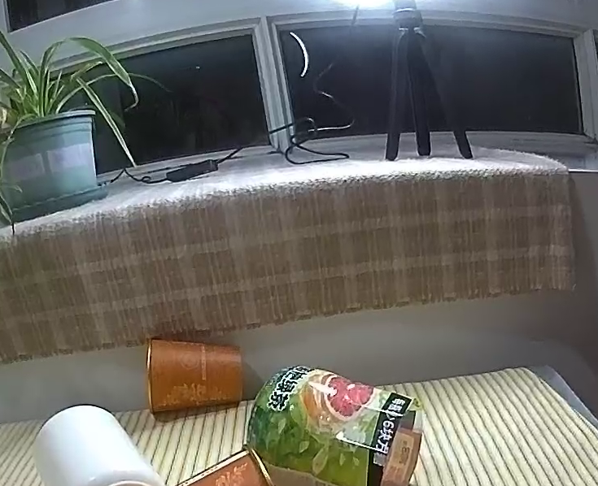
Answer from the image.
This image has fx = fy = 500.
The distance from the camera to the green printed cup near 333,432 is 274 mm.
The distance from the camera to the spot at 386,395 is 293 mm.
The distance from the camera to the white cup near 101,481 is 243 mm.
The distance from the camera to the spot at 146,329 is 453 mm.
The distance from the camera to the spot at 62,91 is 555 mm.
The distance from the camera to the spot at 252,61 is 1171 mm.
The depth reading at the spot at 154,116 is 1179 mm.
